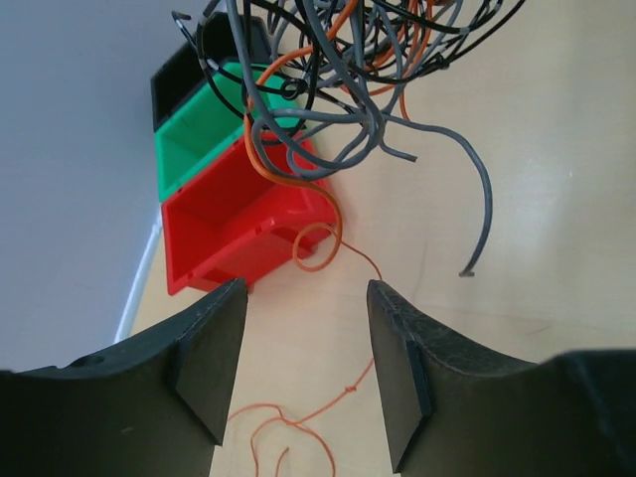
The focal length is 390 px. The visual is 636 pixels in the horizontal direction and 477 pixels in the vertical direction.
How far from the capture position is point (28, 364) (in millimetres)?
471

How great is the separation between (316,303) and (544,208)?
21.1 centimetres

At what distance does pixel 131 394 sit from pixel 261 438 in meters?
0.343

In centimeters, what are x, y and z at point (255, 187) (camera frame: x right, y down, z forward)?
(-7.6, -6.6, 45.7)

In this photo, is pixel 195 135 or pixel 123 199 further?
pixel 123 199

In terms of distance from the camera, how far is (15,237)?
1.488 ft

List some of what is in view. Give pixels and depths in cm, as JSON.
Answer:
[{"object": "red bin", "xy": [229, 219], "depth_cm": 48.5}]

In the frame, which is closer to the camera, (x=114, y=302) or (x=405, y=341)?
(x=405, y=341)

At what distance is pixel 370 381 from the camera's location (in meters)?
0.324

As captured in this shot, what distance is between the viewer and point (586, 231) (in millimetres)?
269

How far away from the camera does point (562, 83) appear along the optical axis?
0.309m

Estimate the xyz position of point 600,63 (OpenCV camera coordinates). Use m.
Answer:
(0.216, -0.140, 0.298)

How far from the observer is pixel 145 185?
1.911 ft

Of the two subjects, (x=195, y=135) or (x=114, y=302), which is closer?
(x=195, y=135)

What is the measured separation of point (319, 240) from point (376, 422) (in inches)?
6.87

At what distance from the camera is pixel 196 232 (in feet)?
1.478

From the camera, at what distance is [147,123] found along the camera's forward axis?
581mm

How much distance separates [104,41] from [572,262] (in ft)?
1.998
